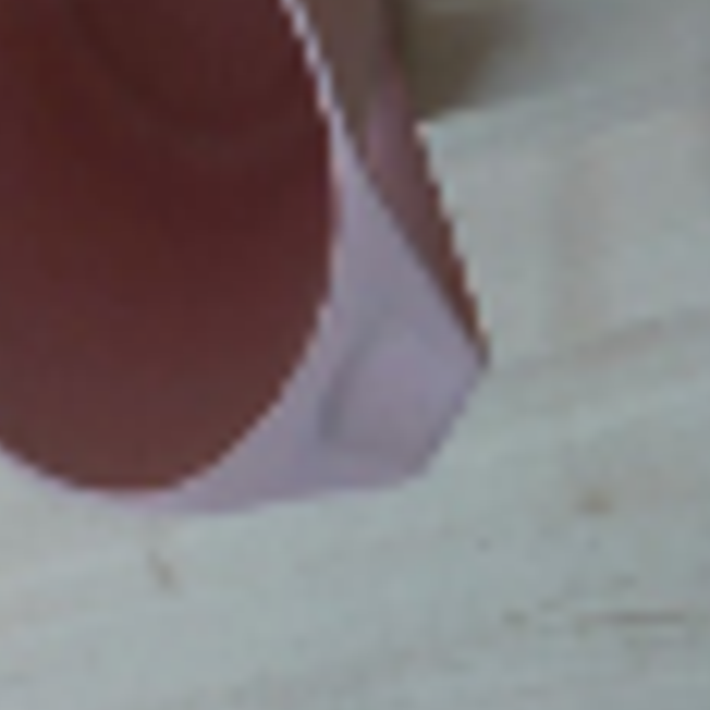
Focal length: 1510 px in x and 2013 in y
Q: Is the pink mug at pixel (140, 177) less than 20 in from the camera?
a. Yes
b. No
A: a
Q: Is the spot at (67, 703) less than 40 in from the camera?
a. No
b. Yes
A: b
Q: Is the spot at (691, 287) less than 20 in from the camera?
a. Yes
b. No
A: a
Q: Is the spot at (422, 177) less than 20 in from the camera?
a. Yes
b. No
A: a
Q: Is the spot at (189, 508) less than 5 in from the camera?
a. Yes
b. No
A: b
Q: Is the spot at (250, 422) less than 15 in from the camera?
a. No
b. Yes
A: b
